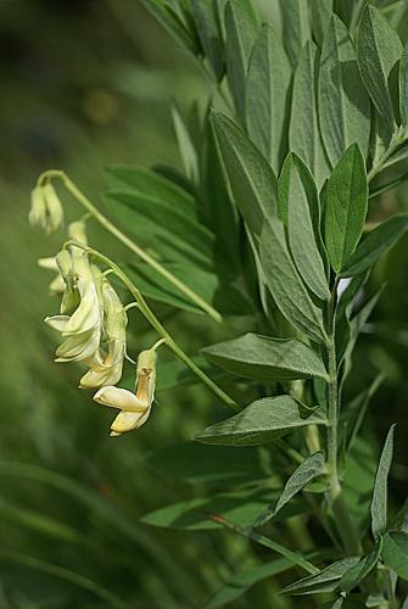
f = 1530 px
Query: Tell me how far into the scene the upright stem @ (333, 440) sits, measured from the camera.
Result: 426mm
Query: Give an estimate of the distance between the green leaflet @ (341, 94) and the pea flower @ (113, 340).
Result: 96mm
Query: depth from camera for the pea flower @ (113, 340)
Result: 414mm
